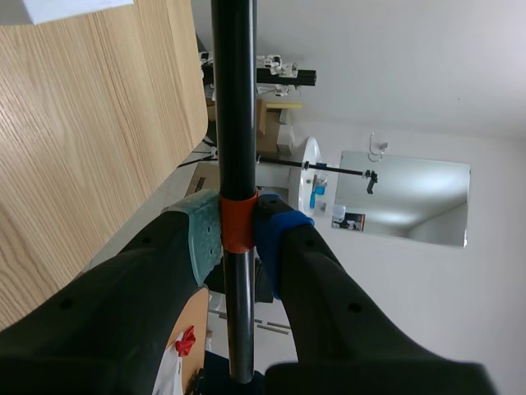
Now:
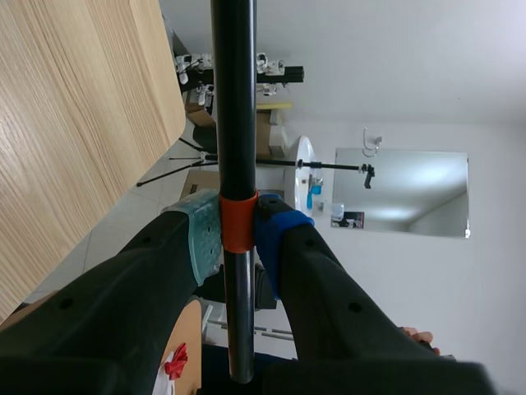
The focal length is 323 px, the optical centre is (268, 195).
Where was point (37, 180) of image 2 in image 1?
[91, 177]
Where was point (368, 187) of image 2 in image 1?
[370, 192]
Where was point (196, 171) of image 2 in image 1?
[204, 165]
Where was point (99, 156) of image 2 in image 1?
[137, 157]
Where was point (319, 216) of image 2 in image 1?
[320, 216]
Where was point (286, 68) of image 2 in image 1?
[299, 71]
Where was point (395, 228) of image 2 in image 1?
[395, 233]
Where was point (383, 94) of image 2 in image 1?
[392, 101]
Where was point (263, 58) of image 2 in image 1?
[277, 60]
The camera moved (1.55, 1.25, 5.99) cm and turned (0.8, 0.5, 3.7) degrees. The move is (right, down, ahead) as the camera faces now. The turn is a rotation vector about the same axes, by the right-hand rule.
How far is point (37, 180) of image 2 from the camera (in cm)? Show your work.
In image 1: (91, 177)
Lens distortion: small
Corrected for the turn = (91, 177) rotated by (-0.8, -0.5, -3.7) degrees = (87, 193)
Parallax in x = 87 - 37 = 50 px
Pixels from centre = 87 - 268 = -181 px
Depth = (focal length * move right - pixels from centre * move ahead) / parallax = (323 * 1.55 - (-181) * 5.99) / 50 = (500.65 - (-1084.19)) / 50 = 1584.84 / 50 = 31.7 cm
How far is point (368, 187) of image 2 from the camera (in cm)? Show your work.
In image 1: (370, 192)
Lens distortion: small
Corrected for the turn = (370, 192) rotated by (-0.8, -0.5, -3.7) degrees = (367, 190)
Parallax in y = 190 - 187 = 3 px, too small to triangulate
Depth: about 158.4 cm
